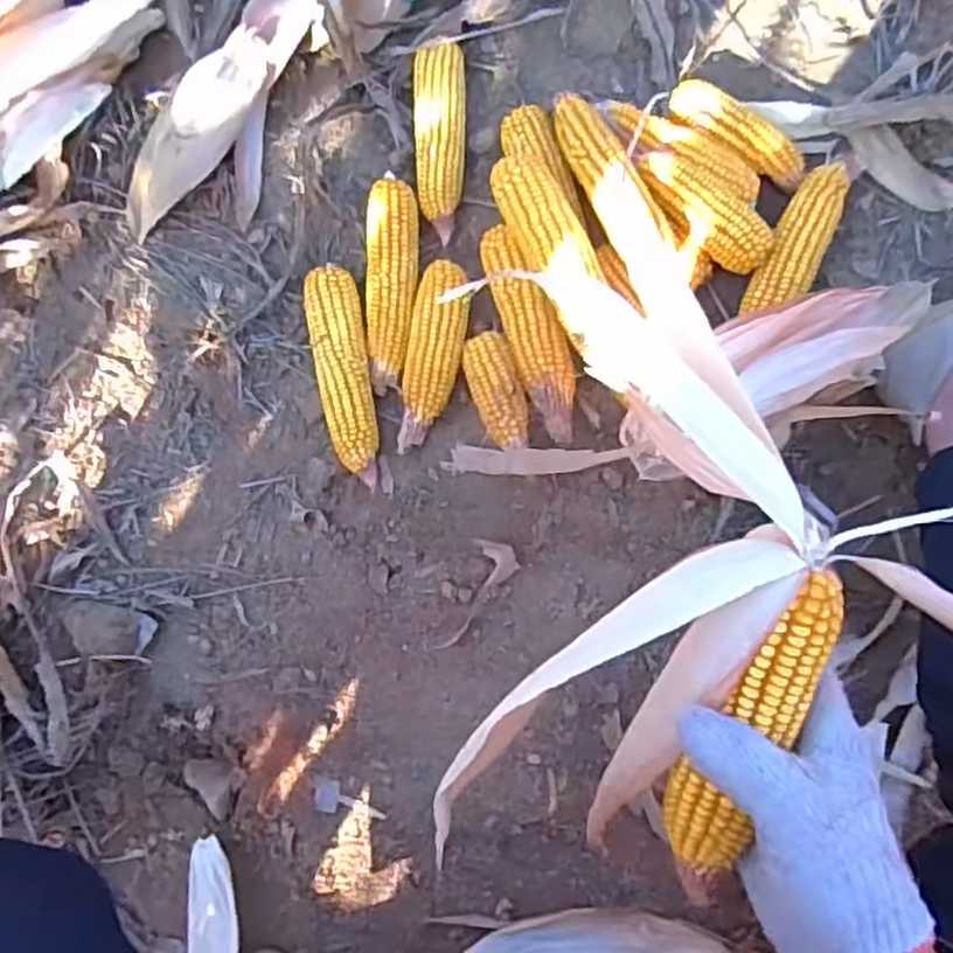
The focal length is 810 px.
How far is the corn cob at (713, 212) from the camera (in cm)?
67.1
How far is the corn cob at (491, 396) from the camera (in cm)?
69.0
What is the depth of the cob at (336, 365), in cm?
70.3
